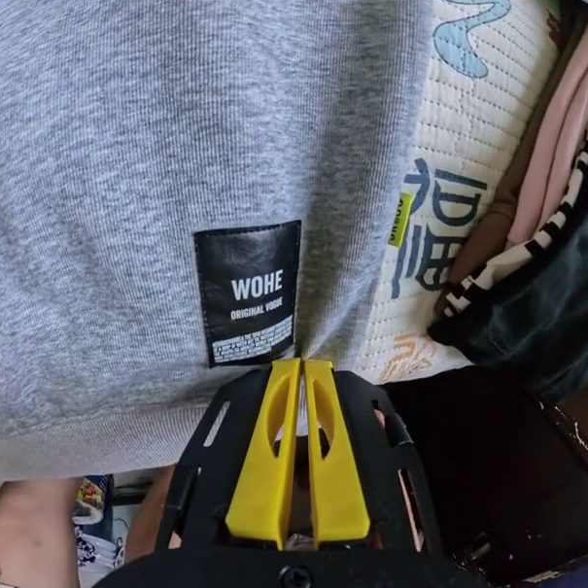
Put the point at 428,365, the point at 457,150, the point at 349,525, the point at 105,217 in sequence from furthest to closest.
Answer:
the point at 428,365 → the point at 457,150 → the point at 105,217 → the point at 349,525

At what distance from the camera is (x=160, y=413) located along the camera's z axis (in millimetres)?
148

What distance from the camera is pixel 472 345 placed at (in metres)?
0.178

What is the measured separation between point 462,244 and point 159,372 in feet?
0.704

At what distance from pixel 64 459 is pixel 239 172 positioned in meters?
0.220

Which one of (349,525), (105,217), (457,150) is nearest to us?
(349,525)

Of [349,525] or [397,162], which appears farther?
[397,162]

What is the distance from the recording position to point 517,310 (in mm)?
159

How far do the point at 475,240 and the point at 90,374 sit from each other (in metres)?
0.253

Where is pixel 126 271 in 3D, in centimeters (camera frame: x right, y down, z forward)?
(-7.2, -1.3, 10.9)

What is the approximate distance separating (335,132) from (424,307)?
0.455 ft

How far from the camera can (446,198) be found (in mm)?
163

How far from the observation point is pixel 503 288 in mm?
156

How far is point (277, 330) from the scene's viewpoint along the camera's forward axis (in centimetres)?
14.9

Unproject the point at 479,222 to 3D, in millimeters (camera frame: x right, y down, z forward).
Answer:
(132, -60, 176)

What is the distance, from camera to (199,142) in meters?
0.098

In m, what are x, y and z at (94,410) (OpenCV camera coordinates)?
(-0.124, 0.062, 0.132)

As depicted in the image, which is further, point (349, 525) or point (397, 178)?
point (397, 178)

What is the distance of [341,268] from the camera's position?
0.136 meters

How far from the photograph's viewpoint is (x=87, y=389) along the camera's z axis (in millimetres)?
125

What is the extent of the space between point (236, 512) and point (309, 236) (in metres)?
0.121

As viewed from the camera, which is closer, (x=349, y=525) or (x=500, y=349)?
(x=349, y=525)

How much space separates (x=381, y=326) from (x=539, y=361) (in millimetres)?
201
